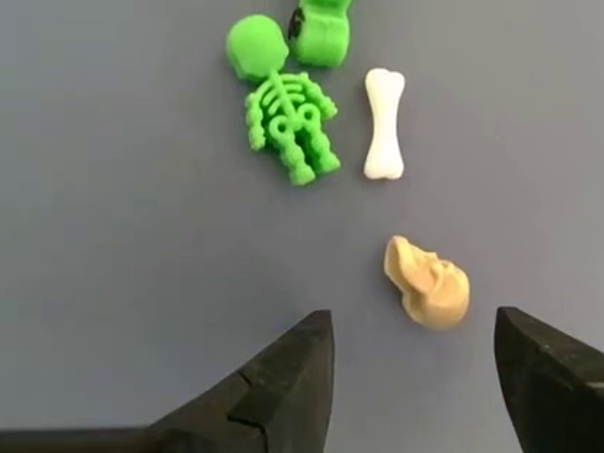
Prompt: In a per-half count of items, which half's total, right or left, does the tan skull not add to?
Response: Left

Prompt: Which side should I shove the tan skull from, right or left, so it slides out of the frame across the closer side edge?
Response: Left

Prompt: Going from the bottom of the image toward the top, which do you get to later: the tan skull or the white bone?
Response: The white bone

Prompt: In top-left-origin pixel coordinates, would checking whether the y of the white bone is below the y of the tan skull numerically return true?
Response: Yes

